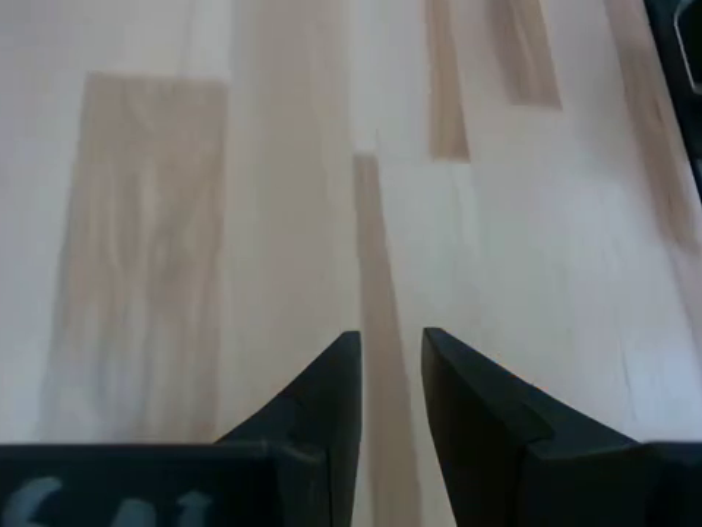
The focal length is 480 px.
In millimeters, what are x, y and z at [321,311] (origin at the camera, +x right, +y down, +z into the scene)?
(-10, 15, 151)

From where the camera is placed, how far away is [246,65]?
0.17 metres

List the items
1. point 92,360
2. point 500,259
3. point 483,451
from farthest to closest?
point 500,259, point 92,360, point 483,451

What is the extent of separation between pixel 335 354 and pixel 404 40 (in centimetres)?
15.2

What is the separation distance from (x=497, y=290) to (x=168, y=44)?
0.15m

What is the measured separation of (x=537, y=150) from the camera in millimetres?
189

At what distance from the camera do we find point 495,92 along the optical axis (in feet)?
0.64

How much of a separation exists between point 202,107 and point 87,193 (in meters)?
0.05

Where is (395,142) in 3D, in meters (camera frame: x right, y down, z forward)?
(0.016, -0.045, 0.177)

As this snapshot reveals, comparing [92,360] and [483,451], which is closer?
[483,451]

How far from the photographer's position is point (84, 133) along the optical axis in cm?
15.5

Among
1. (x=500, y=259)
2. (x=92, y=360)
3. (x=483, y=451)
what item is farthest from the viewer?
(x=500, y=259)

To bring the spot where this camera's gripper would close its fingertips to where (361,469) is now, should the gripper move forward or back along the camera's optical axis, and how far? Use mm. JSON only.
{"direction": "forward", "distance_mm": 29}

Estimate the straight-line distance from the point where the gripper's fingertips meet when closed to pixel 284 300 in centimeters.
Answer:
5.1

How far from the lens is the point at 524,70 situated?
7.91 inches

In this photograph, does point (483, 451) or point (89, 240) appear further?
point (89, 240)

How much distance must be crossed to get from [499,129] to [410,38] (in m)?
0.05

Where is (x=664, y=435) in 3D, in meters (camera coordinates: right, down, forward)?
(0.108, 0.059, 0.162)

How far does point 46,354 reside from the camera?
13.2 centimetres

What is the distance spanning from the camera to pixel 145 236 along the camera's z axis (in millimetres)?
148

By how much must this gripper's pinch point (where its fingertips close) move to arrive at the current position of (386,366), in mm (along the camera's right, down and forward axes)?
(3, 12, 41)

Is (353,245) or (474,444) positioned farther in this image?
(353,245)

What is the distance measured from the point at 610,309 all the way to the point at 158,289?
6.16 inches

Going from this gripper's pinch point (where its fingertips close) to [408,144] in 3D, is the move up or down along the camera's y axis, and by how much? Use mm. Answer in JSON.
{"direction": "up", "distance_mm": 65}

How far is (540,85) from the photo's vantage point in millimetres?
200

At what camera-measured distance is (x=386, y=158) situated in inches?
6.85

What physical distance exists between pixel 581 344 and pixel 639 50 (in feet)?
0.48
